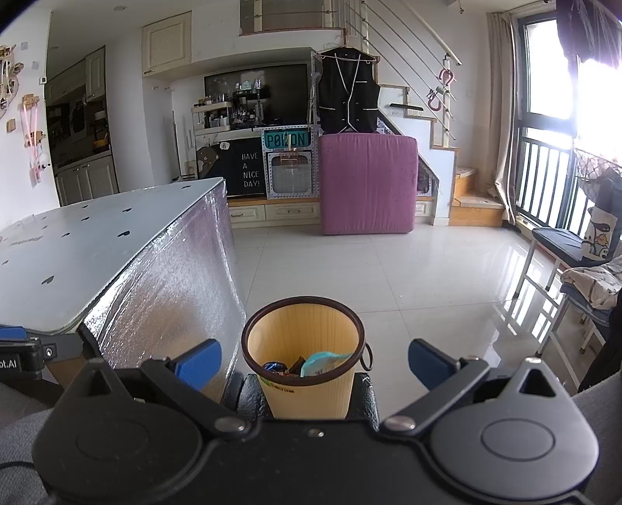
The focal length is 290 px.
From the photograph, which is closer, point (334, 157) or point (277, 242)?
point (334, 157)

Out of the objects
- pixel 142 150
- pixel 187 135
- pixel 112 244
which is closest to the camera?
pixel 112 244

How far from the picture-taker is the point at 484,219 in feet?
7.79

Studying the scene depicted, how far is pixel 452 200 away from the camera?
7.612 feet

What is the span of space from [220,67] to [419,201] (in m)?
2.15

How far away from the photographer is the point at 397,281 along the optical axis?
168.1 centimetres

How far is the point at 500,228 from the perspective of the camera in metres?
2.39

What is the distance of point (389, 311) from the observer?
4.735 feet

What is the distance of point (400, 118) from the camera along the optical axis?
78.00 inches

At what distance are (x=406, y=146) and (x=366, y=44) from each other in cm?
88.4

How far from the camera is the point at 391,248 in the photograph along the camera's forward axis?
2.05 m

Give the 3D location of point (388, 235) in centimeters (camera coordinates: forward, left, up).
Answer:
(225.0, -55.1, 26.3)

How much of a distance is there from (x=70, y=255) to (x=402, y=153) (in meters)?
2.08

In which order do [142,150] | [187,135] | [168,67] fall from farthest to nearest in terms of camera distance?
1. [187,135]
2. [142,150]
3. [168,67]

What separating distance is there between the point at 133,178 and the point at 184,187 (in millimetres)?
2009

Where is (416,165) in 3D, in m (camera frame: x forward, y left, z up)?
(1.995, -0.731, 0.774)

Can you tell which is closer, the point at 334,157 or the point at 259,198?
the point at 334,157

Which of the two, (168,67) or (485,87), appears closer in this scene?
(168,67)

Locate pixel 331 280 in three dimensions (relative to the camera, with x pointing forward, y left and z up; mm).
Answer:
(1713, -73, -70)

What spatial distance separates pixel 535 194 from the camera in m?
2.09

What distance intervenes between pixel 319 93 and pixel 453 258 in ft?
5.06

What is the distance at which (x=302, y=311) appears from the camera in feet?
2.23

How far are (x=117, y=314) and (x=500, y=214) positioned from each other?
2.92m
